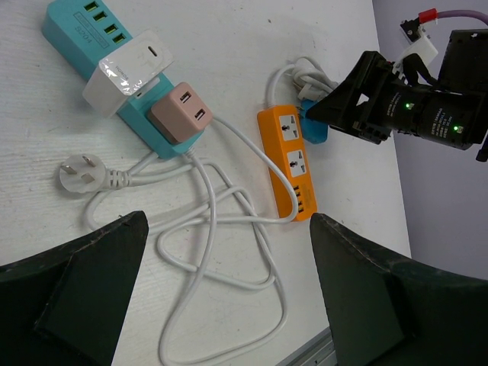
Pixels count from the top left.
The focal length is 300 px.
Question: Should a rope on the white charger be pulled leftwards to centre it in the frame? Format: JSON
Answer: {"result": "no"}

Question: To get the teal power strip out of the picture by the longest sideways route, do I slide it right or left? Format: JSON
Answer: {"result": "right"}

Question: If one sentence says the white charger is not left of centre and another says the white charger is not right of centre, which sentence is wrong, the first or the second? Format: JSON
Answer: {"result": "the first"}

